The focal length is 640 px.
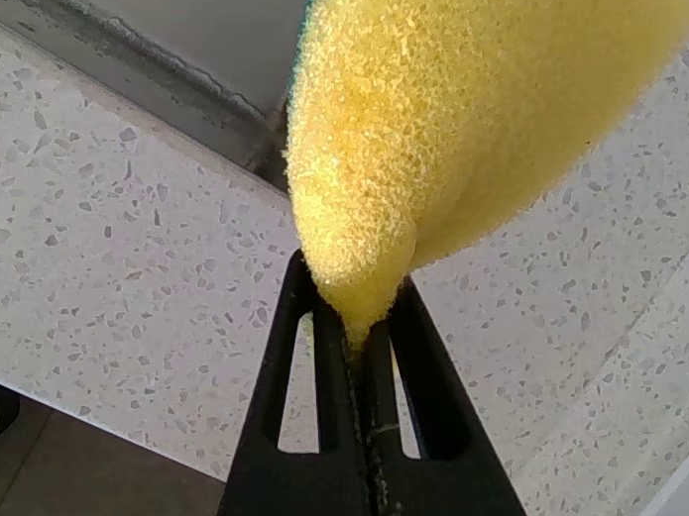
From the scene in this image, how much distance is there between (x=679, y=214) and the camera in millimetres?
250

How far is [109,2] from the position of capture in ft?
1.173

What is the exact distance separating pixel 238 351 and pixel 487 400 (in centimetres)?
10.0

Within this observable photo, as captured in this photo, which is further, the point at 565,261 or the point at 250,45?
the point at 250,45

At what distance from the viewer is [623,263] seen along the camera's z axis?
0.822 feet

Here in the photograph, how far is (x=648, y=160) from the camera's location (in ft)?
0.790

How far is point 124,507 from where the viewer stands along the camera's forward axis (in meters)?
1.244

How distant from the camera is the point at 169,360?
0.218 m

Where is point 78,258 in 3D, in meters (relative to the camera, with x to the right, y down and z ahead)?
(-0.087, 0.000, 0.202)

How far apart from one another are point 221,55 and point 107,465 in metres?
1.067

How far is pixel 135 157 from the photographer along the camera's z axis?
0.649 feet

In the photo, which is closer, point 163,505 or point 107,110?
point 107,110

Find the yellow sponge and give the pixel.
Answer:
(460,80)

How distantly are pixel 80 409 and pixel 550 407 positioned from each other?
7.10 inches

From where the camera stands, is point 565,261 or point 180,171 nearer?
point 180,171

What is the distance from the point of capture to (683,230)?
252mm

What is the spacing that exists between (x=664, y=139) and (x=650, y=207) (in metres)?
0.025

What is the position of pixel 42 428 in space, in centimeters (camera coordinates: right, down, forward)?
(-58.3, 32.9, 117.0)
